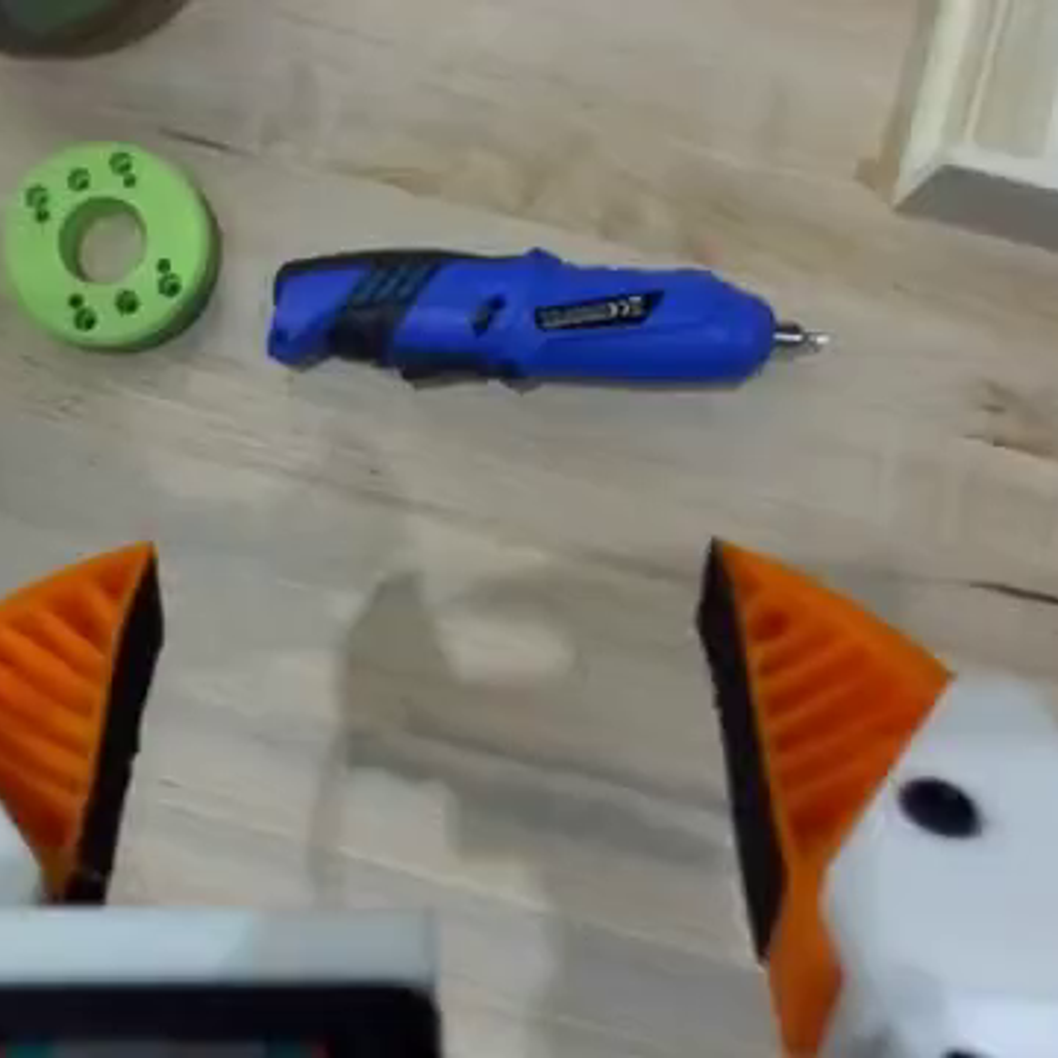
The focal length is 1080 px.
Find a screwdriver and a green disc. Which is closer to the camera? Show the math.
Screwdriver: pixel (527, 318), depth ≈ 42.3 cm
Green disc: pixel (116, 248), depth ≈ 47.2 cm
Compare the depths: 42.3 < 47.2
Closer: screwdriver
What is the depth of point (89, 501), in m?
0.467
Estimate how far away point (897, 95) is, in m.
0.467
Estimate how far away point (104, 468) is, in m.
0.468
